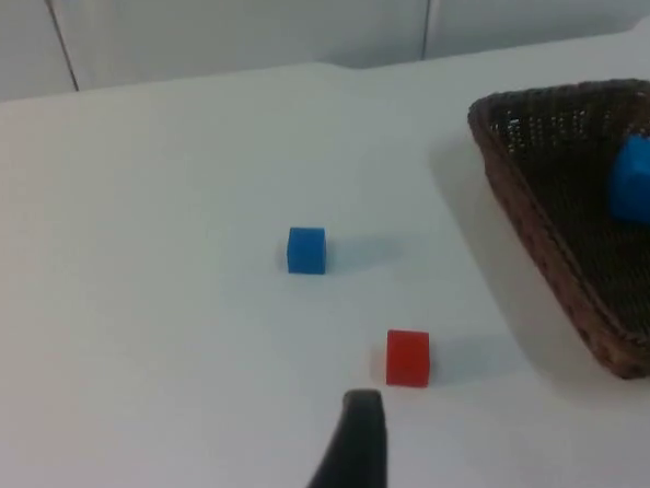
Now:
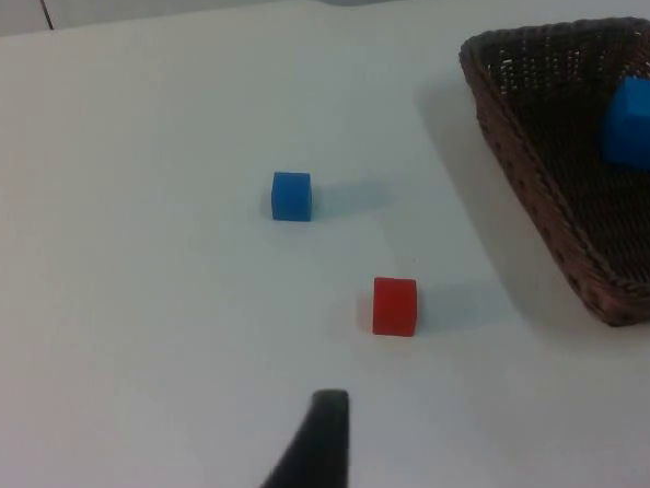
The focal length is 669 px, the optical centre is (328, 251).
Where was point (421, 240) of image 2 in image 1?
[433, 293]
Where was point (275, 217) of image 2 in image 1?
[289, 270]
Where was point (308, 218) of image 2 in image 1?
[322, 271]
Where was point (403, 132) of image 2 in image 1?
[414, 188]
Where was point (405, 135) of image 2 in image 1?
[416, 190]
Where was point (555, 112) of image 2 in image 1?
[561, 169]
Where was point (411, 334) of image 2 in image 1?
[425, 385]
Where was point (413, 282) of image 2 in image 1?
[425, 335]
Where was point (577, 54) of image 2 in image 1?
[582, 113]
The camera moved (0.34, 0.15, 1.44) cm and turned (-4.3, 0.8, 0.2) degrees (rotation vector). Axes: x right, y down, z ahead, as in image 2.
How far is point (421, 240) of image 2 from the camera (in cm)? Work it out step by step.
In image 1: (433, 293)
Lens distortion: small
Corrected for the turn = (433, 293) rotated by (4.3, -0.8, -0.2) degrees = (423, 242)
Shift in x = 423 - 421 = 2 px, too small to triangulate
Depth by eye ~ 52.3 cm
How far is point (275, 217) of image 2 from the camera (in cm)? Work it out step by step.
In image 1: (289, 270)
Lens distortion: small
Corrected for the turn = (289, 270) rotated by (4.3, -0.8, -0.2) degrees = (280, 220)
Shift in x = 280 - 275 = 5 px, too small to triangulate
Depth by eye ~ 53.4 cm
